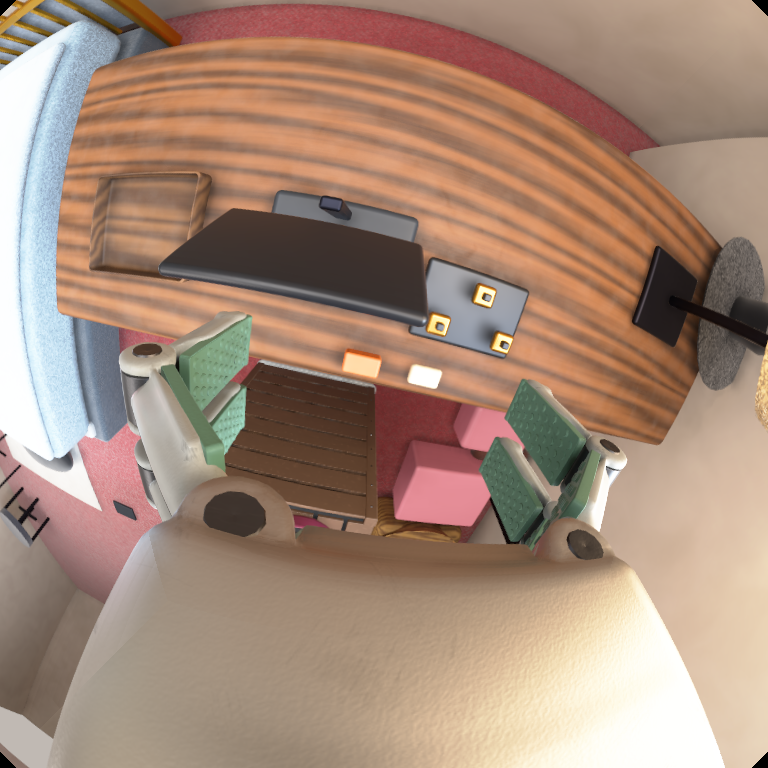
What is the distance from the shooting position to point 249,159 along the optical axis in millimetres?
382

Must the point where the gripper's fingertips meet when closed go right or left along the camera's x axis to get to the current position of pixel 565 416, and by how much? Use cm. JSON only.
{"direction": "right", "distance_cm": 6.5}

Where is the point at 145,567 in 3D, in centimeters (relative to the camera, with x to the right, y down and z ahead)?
(-2.5, 1.9, 2.3)

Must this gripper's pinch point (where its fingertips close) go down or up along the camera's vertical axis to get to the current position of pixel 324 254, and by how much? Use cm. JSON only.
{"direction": "up", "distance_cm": 10.6}

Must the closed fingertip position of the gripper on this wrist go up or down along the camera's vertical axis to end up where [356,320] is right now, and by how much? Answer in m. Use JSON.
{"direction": "up", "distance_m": 0.110}

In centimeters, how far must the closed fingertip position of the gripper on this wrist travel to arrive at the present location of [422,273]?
15.4

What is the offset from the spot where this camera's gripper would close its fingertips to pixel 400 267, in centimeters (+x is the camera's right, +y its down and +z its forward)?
(1.5, -10.0, 11.2)

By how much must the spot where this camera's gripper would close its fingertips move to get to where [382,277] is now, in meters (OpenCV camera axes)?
(0.001, -0.085, 0.094)

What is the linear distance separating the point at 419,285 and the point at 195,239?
182 millimetres

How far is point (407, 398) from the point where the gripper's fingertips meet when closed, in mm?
1411

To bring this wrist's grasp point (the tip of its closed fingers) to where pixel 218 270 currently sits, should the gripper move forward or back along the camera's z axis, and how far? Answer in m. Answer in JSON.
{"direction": "forward", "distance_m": 0.056}

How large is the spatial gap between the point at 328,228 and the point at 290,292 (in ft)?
0.356

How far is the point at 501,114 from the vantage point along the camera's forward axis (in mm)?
359

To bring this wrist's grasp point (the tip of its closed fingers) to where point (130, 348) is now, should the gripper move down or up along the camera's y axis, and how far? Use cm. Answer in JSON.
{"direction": "up", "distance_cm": 1.7}

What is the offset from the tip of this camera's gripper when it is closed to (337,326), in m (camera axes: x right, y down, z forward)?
(-0.073, -0.101, 0.380)

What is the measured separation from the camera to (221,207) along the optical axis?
0.412 meters

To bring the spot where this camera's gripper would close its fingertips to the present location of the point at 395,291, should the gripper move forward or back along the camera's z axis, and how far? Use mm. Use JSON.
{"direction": "forward", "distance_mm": 85}

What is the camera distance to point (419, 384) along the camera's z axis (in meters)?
0.544

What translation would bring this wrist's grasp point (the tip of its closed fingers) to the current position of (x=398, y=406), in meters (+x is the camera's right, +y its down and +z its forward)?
(0.072, 0.101, 1.423)
